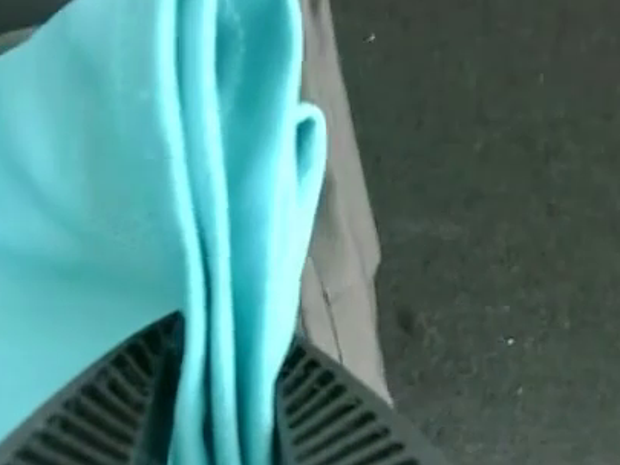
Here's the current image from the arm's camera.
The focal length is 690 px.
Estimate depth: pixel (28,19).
20.5cm.
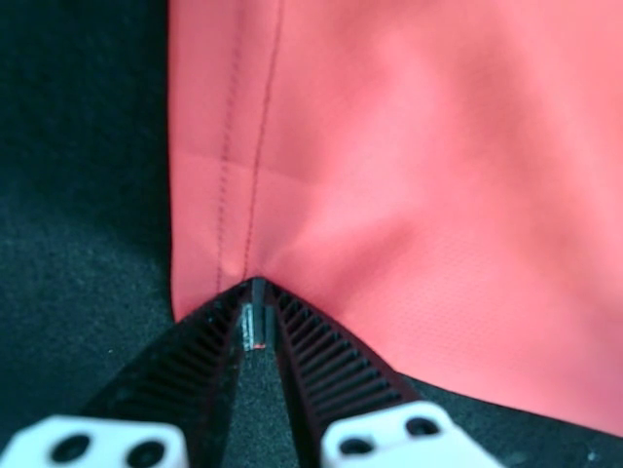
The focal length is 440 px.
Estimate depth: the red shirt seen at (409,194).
13.1cm.
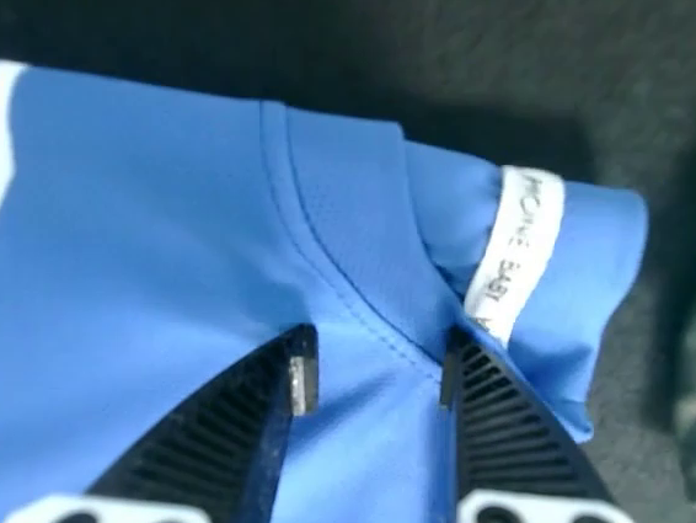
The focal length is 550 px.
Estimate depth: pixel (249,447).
9.4cm.
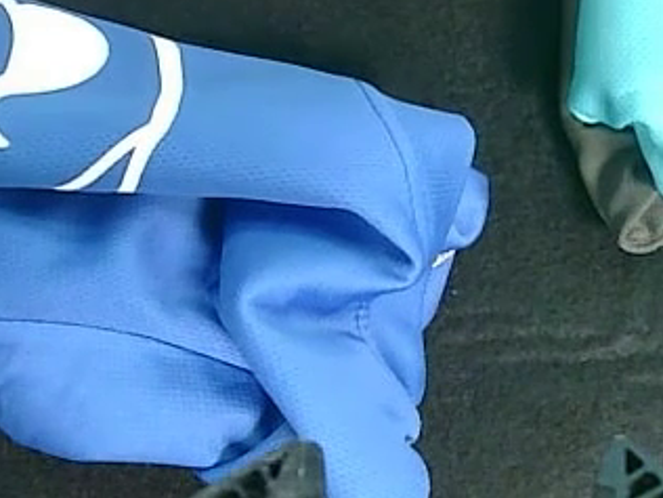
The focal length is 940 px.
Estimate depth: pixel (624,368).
26.0cm.
